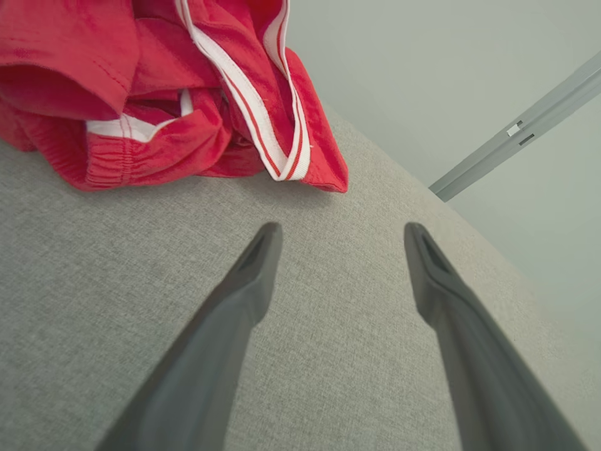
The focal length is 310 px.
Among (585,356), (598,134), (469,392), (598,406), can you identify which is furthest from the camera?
(598,134)

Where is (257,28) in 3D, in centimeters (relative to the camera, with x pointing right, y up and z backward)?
(-2.7, 12.6, -19.3)

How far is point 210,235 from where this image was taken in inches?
7.60

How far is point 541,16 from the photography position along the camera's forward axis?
485 mm

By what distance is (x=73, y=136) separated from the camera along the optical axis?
6.43 inches

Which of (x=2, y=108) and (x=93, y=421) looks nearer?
(x=93, y=421)

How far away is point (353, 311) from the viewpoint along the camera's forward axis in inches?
8.55

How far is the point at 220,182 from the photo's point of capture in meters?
0.22

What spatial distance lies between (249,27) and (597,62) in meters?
0.71

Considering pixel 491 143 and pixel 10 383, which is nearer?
pixel 10 383

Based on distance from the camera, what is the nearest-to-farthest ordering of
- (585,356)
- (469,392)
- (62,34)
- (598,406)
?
1. (469,392)
2. (62,34)
3. (598,406)
4. (585,356)

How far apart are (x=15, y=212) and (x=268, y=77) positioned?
150 mm

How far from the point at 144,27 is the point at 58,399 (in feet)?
0.55

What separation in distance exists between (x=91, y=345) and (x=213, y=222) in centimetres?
8.8

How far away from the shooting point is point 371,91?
25.62 inches

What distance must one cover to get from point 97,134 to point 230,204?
0.278ft

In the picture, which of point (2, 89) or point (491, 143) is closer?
point (2, 89)

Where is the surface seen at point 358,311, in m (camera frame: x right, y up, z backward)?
(0.042, -0.062, -0.220)

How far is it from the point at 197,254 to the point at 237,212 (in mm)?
42

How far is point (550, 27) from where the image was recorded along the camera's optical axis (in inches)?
19.33

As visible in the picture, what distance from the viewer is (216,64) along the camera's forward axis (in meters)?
0.16

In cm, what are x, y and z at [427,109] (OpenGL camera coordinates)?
(28.4, 25.9, -64.3)

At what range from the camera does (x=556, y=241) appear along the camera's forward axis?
75.6 centimetres
